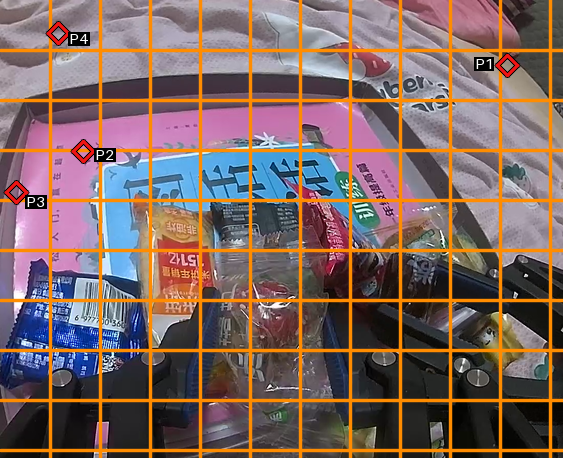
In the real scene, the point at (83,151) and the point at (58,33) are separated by 19.9 centimeters, point to point.
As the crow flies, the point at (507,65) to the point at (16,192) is 138.3 centimeters.
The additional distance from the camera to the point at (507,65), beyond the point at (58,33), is 62.6 centimeters.
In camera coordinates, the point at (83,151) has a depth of 18.0 centimeters.
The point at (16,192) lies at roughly 14.3 centimeters from the camera.
